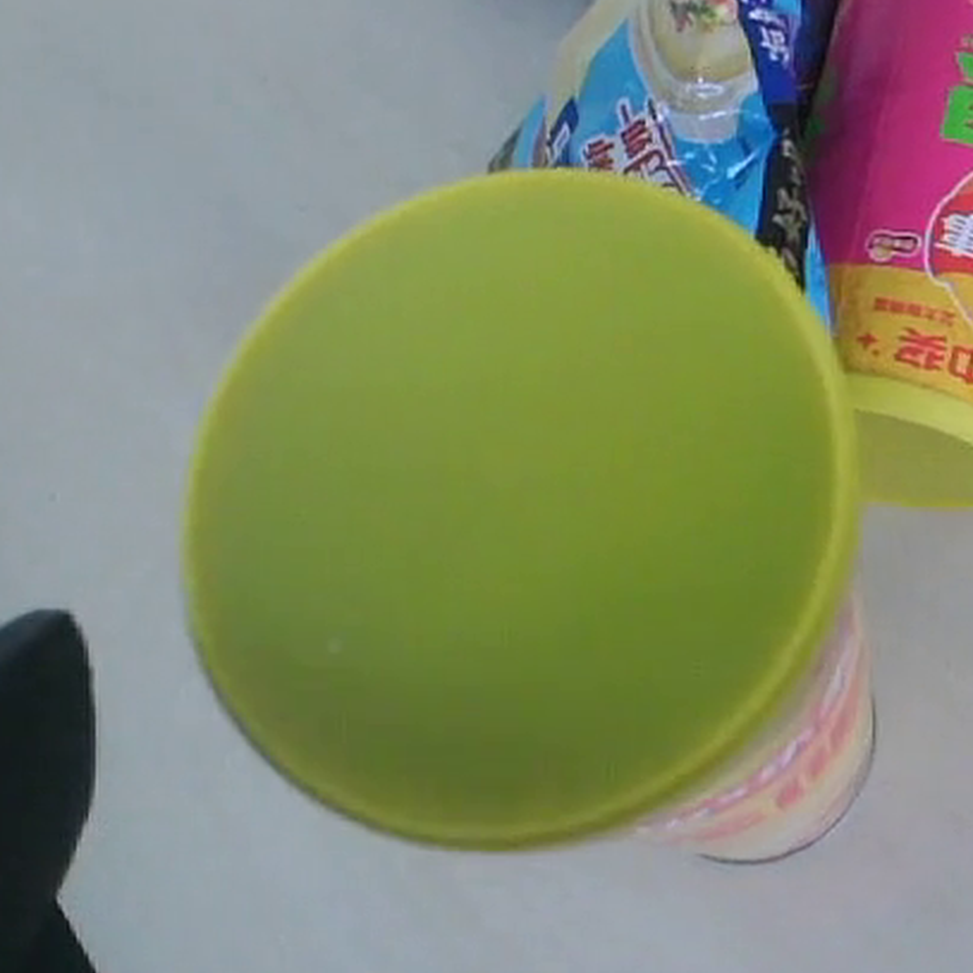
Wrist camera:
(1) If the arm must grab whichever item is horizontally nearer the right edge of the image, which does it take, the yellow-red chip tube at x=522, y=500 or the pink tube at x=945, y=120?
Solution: the pink tube
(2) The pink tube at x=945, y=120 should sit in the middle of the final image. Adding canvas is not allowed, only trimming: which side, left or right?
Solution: left
